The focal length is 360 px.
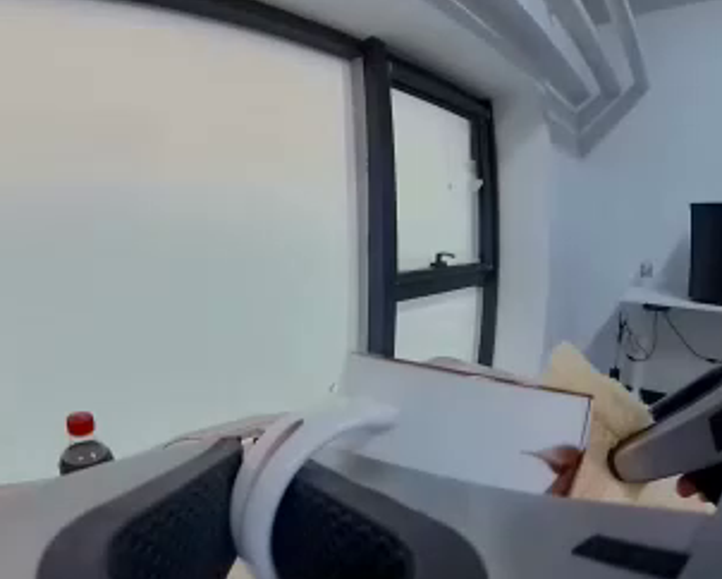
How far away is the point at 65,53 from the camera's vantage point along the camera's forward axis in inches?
21.77

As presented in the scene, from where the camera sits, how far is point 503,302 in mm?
1807

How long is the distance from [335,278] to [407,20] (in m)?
0.895

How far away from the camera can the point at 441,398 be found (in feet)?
0.334

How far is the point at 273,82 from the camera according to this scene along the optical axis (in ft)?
3.236

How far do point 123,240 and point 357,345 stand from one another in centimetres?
88.3

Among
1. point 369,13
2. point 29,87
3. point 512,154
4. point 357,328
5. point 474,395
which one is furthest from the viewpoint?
point 512,154

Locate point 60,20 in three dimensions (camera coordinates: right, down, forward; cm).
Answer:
(-66.0, -65.3, 52.5)

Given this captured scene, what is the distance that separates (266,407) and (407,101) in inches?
49.79

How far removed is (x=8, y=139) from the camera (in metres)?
0.494

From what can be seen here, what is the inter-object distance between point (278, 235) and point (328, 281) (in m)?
0.250

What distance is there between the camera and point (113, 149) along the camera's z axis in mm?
674

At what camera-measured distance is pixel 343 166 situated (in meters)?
1.221

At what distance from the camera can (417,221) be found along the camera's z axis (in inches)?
58.85

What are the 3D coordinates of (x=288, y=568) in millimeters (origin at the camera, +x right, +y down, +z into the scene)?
(-15, 78, 87)

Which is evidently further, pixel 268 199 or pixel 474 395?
pixel 268 199

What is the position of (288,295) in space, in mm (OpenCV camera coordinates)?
(-219, 20, 1094)

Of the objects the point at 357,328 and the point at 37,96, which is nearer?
the point at 37,96

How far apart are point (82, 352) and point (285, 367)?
0.606 meters

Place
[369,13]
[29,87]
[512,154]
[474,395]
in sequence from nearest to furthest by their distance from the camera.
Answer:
[474,395], [29,87], [369,13], [512,154]

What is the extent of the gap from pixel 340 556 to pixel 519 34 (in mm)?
1937

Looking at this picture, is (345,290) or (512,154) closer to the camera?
(345,290)

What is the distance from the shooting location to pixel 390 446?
0.333 ft
